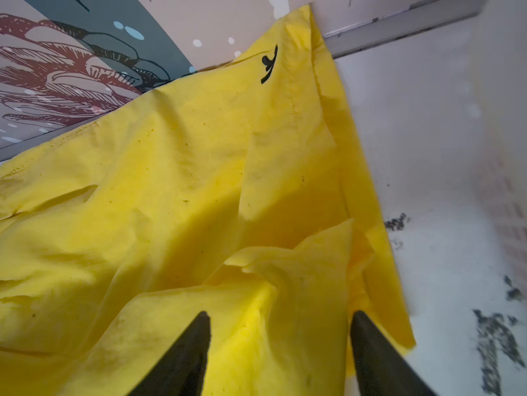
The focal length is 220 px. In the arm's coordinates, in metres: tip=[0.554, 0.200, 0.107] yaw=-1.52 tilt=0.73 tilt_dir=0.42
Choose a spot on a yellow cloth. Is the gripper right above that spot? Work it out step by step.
Yellow cloth: at (187, 207)
Spot straight below the gripper: (313, 285)
Error right in the picture ≈ -0.120 m
Error up in the picture ≈ 0.063 m
Picture right, in the arm's axes = (cos(yaw), sin(yaw)) = (cos(-1.52), sin(-1.52)) = (0.051, -0.999)
Picture up, in the arm's axes = (-sin(yaw), cos(yaw)) = (0.999, 0.051)
Move = error right × picture right + error up × picture up = -0.120 × (0.051, -0.999) + 0.063 × (0.999, 0.051) = (0.057, 0.123) m
Goal = tip + move = (0.554, 0.200) + (0.057, 0.123) = (0.611, 0.323) m
Distance to move = √(0.057² + 0.123²) = 0.136 m
Lined up (within 0.02 m)? 0.136 ≥ 0.02, so no
